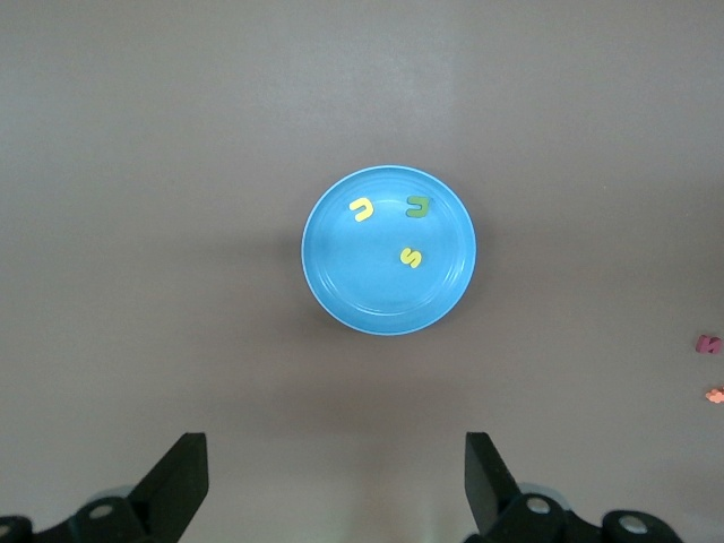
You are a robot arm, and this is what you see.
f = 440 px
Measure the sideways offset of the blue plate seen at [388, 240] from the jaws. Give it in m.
Right by 0.04 meters
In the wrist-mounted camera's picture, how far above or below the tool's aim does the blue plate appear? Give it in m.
Up by 0.07 meters
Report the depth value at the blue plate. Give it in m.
0.51 meters
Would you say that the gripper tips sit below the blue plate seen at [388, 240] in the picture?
Yes
